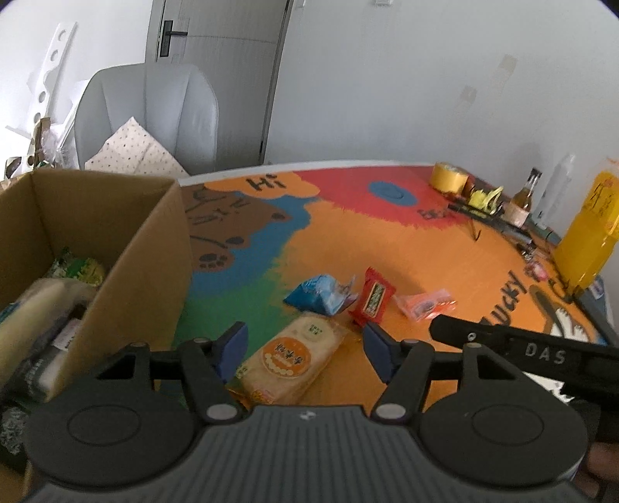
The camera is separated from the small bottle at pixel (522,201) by 0.477 m.
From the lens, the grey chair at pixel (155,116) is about 0.760 m away.
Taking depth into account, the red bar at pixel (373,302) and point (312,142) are 1.496 m apart.
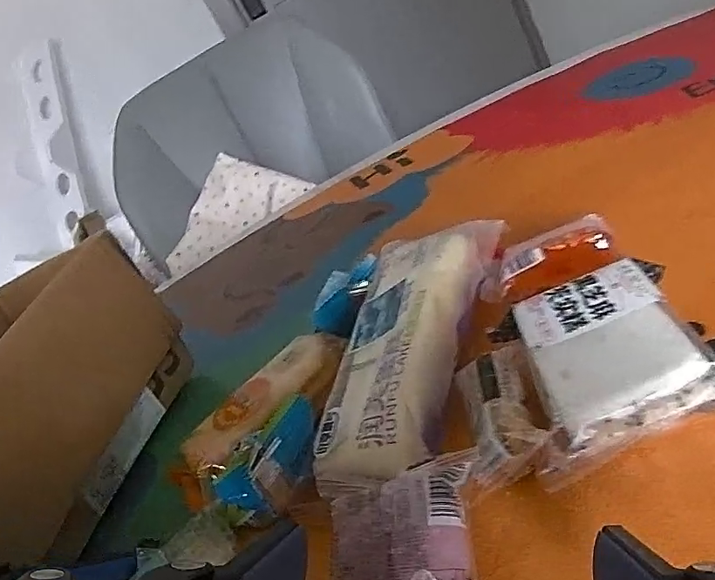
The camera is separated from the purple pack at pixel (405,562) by 0.164 m.
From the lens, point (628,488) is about 0.176 m away.
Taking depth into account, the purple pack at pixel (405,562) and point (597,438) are 0.070 m apart.
